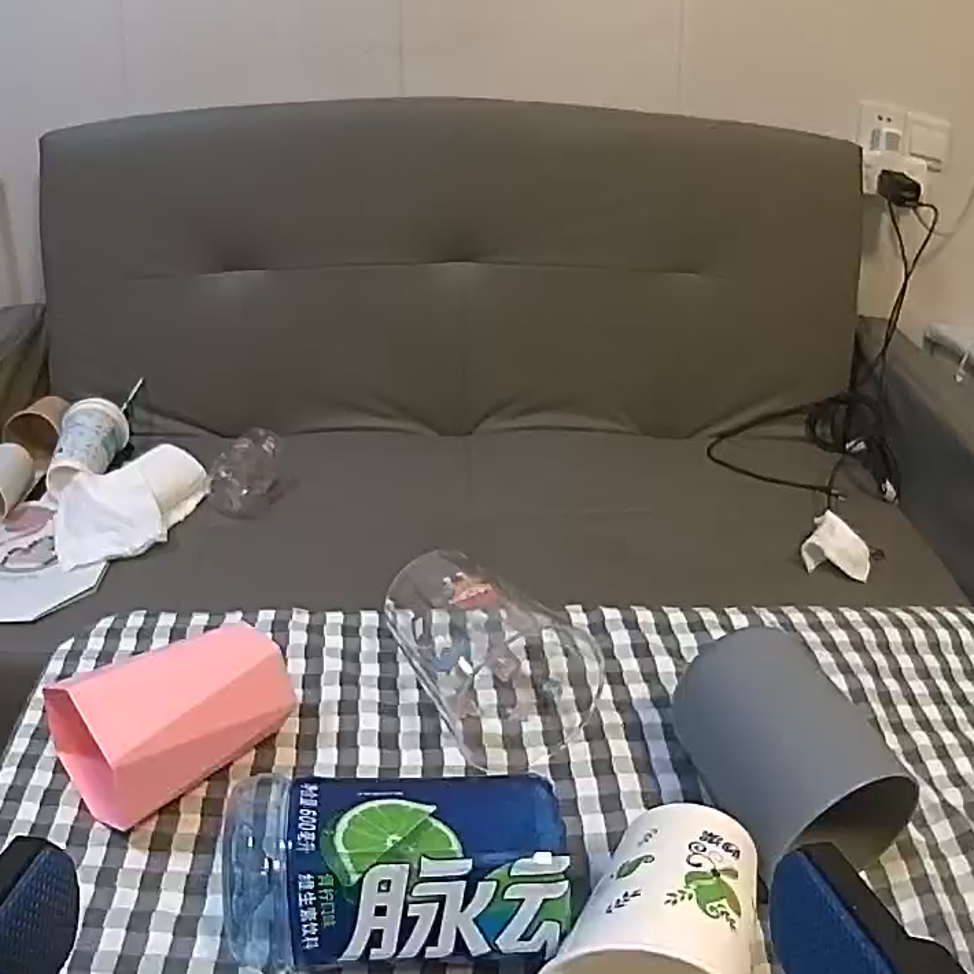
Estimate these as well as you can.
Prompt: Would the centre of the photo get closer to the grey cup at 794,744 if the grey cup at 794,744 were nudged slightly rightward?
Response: no

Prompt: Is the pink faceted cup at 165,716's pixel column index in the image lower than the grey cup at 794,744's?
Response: yes

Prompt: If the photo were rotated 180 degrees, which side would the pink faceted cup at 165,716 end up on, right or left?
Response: right

